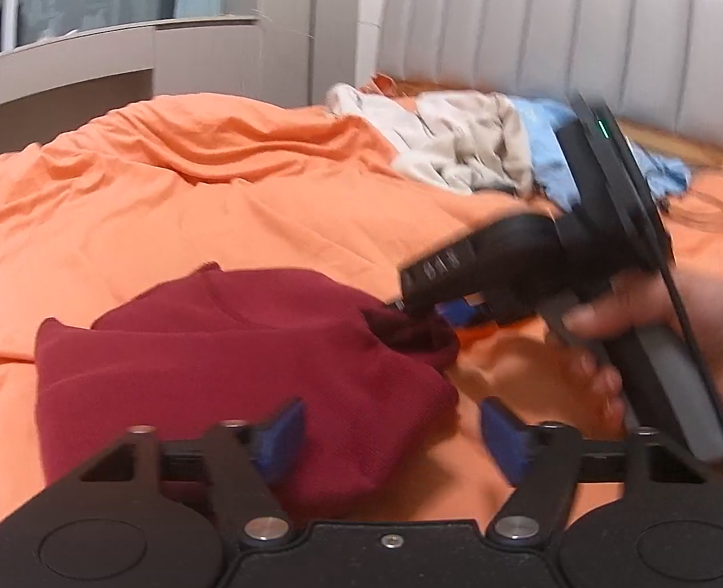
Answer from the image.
Prompt: Tell me if the grey padded headboard @ (588, 23) is farther away than the orange bedcover @ (160, 194). Return a boolean.
Response: true

Prompt: What's the length of the vector from the spot at (632, 572) to the grey padded headboard @ (588, 23)?
Response: about 122.9 centimetres

Prompt: So how far away from us is the spot at (260, 24) in this picture?
Response: about 158.2 centimetres

Prompt: Range to the spot at (276, 201)?
Response: about 56.6 centimetres

